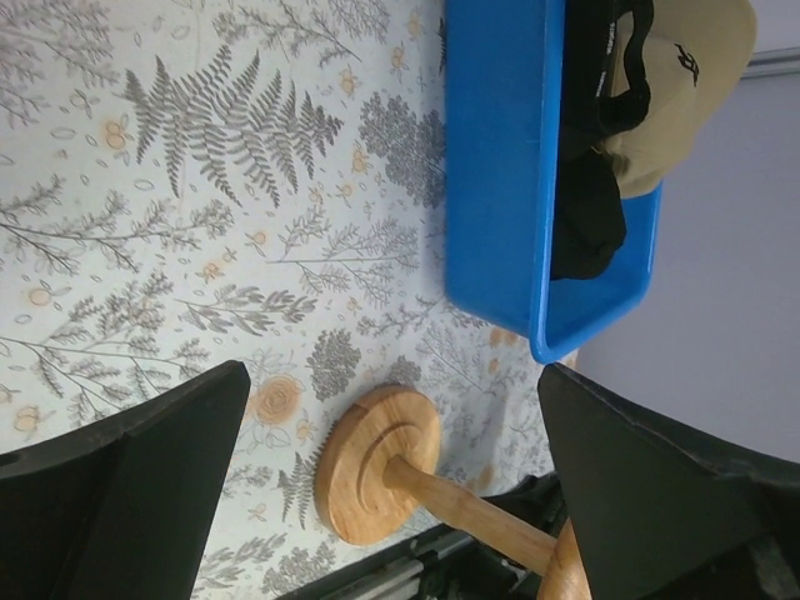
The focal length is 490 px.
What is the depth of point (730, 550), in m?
0.064
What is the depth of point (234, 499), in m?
0.369
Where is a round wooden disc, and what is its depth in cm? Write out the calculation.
Position in the image: (393, 421)
Opposite edges: (340, 536), (413, 390)
Size in pixels = sqrt((413 - 340)**2 + (536 - 390)**2) = 163 px
Physical size ~ 14.7 cm
Depth = focal length * physical size / size in pixels = 490 * 14.7 / 163 = 44.2 cm
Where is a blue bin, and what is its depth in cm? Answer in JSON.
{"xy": [504, 43], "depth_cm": 39.4}
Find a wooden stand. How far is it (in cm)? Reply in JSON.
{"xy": [379, 459], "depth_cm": 44.4}
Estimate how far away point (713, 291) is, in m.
0.753
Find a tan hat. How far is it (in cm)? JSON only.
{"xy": [701, 40], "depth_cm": 50.8}
